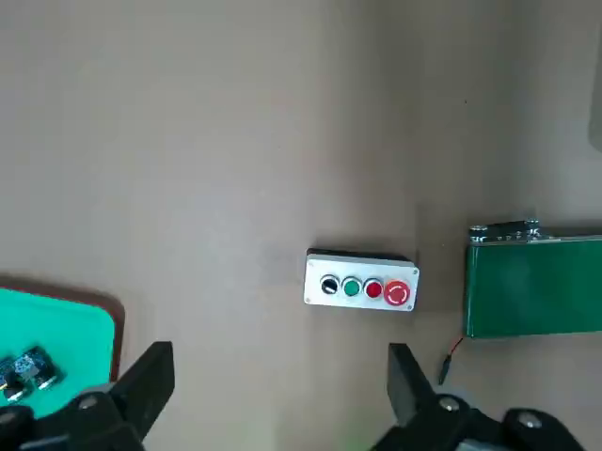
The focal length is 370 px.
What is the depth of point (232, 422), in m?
0.674
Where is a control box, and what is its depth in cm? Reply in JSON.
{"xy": [361, 281], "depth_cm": 54.9}
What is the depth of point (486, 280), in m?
0.558
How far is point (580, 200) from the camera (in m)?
0.598
